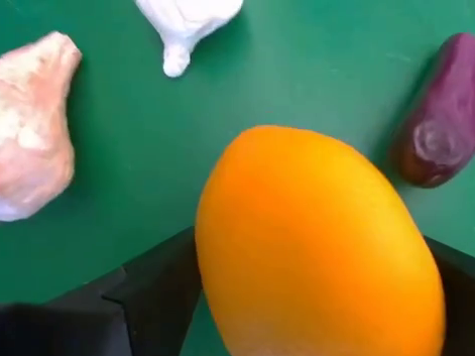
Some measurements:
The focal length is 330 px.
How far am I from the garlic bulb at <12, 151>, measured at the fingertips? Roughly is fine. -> 9 centimetres.
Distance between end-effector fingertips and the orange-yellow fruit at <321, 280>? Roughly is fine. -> 4 centimetres.
